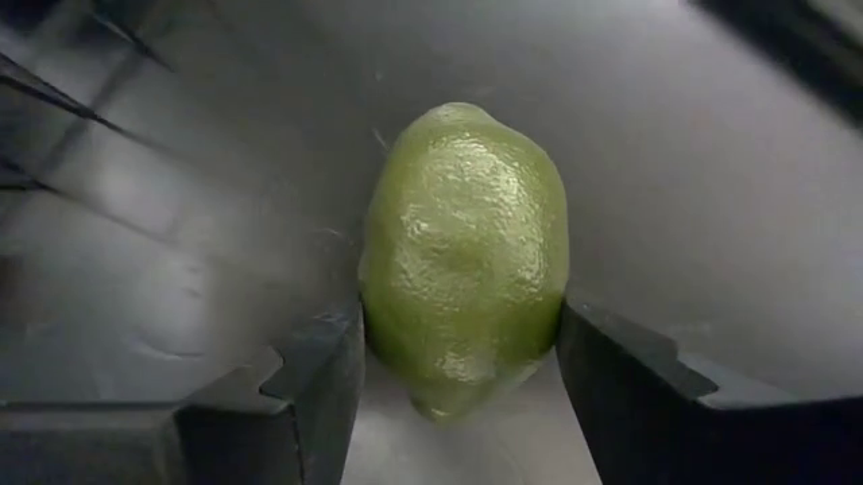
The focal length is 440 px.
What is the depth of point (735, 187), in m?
0.176
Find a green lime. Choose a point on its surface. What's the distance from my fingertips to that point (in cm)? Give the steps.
Where the fingertips would meet: at (472, 314), depth: about 10.9 cm
Green lime: at (461, 256), depth: about 9.4 cm
Forward = object depth - fingertip depth = 9.4 - 10.9 = -1.5 cm
Right of the fingertips: about -0.4 cm
Down from the fingertips: about -1.5 cm
Total distance = sqrt(forward^2 + right^2 + down^2) = sqrt((-1.5)^2 + (-0.4)^2 + (-1.5)^2) = 2.2 cm
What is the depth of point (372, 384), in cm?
15.2
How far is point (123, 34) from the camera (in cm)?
15.4
